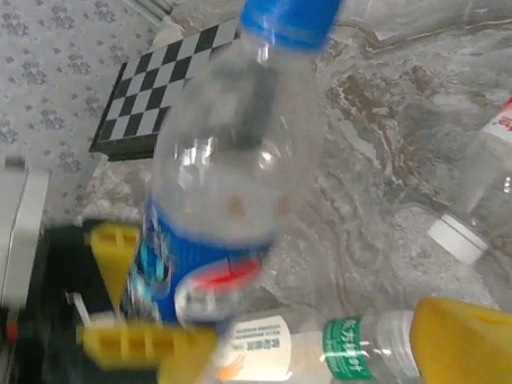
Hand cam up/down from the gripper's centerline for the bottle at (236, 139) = Up.
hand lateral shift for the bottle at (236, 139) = Right 15 millimetres.
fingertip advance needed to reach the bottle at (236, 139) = 70 millimetres.
